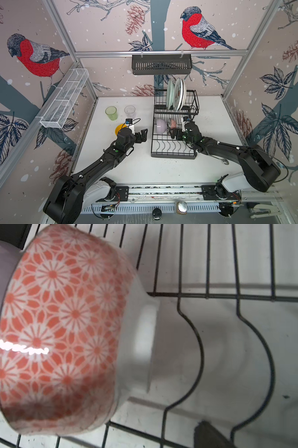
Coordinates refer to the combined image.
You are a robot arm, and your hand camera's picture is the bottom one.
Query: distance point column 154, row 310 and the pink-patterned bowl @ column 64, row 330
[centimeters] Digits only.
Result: 4.8
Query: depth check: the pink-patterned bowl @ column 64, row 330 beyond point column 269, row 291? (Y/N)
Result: N
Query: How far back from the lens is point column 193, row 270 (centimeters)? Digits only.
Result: 19.0
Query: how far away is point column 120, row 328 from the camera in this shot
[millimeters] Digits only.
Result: 98
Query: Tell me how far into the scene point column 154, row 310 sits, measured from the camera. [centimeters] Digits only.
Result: 11.4
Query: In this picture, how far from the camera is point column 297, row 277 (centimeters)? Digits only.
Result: 17.6
